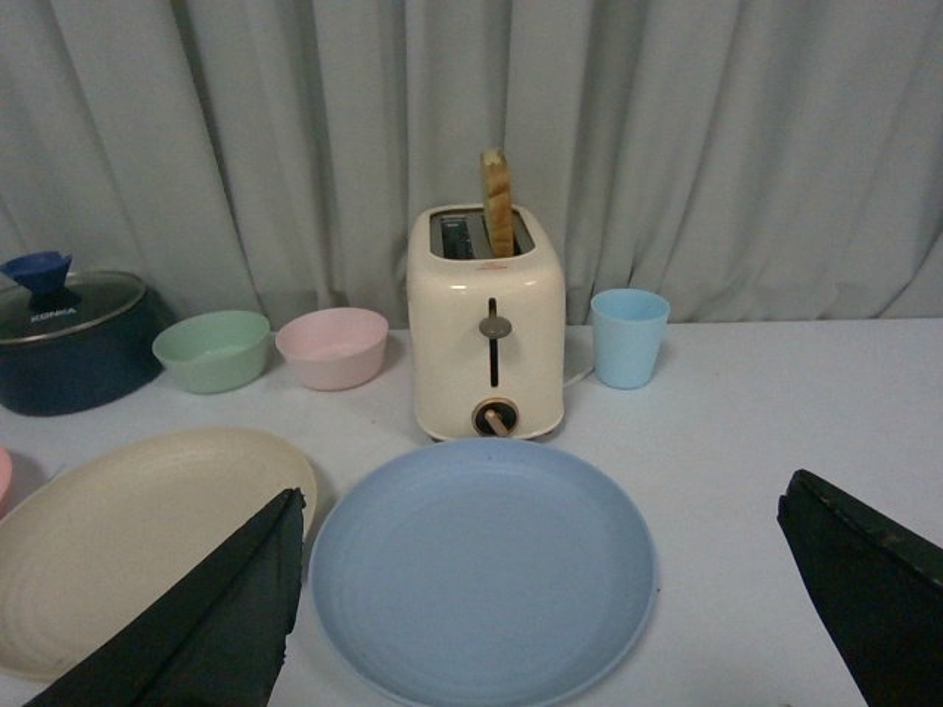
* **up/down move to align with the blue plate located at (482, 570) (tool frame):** Down 25.4 cm.
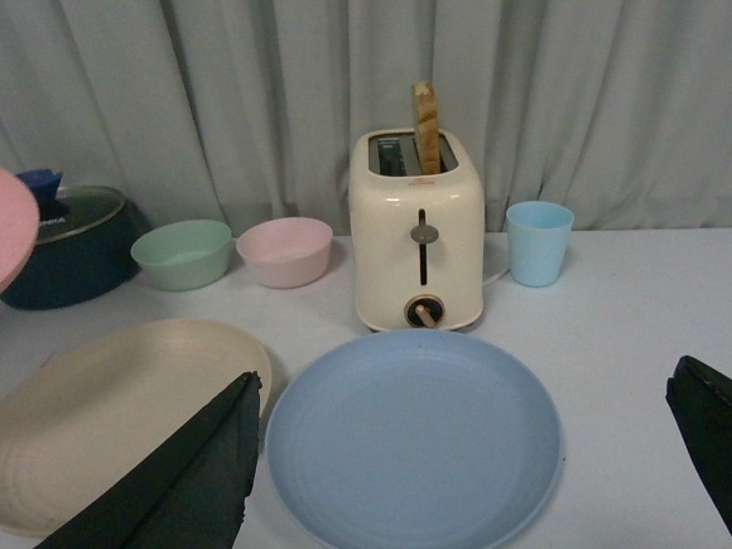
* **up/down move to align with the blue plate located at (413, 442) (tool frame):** Down 25.4 cm.
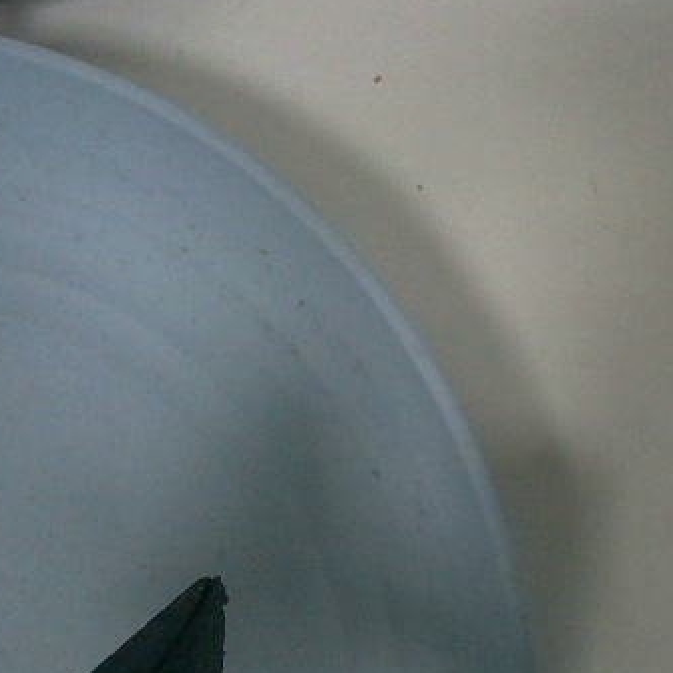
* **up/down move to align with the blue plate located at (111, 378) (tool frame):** Up 0.4 cm.
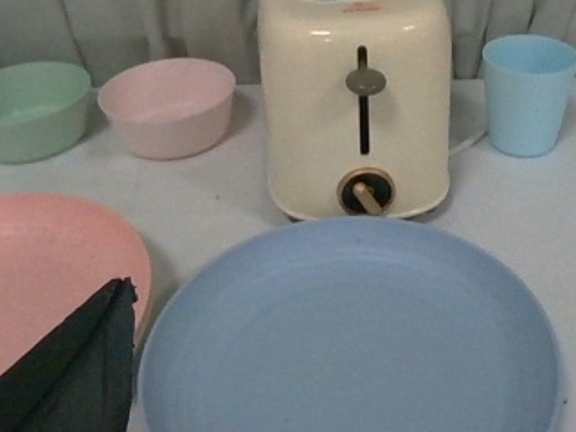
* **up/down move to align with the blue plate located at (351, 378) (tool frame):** Down 25.5 cm.
